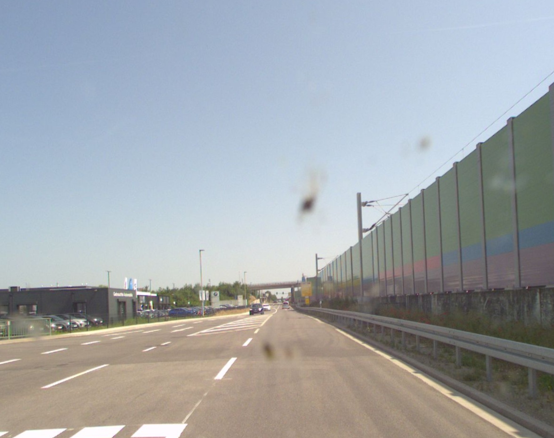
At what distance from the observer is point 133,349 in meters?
15.1

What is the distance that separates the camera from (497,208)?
13.7 metres

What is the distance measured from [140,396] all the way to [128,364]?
4624 millimetres

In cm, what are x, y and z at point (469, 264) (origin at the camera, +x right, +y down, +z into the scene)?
(659, 156, 1554)

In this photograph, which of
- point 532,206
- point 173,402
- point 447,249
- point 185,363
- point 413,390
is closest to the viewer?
point 173,402

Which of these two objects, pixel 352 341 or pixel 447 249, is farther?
pixel 447 249

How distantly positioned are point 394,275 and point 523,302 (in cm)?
1471

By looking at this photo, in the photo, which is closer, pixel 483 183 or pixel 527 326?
pixel 527 326

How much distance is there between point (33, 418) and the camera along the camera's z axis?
5.81 m

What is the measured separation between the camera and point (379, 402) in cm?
613

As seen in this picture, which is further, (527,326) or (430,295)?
(430,295)

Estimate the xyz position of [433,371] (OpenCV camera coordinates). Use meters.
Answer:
(2.94, 2.81, 8.22)

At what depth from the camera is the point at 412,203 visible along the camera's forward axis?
73.6 feet

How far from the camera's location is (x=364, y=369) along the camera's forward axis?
8910 millimetres

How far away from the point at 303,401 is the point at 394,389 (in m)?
1.60

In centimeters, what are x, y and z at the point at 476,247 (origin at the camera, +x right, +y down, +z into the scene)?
(658, 97, 1503)

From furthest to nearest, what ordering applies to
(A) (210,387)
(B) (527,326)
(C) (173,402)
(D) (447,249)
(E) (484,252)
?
(D) (447,249), (E) (484,252), (B) (527,326), (A) (210,387), (C) (173,402)

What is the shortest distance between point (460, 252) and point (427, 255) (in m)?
3.90

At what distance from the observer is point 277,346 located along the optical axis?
536 inches

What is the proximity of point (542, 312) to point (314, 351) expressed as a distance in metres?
5.71

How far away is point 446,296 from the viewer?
17.0 meters

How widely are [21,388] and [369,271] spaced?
91.4 ft

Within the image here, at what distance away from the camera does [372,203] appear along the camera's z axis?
3754cm
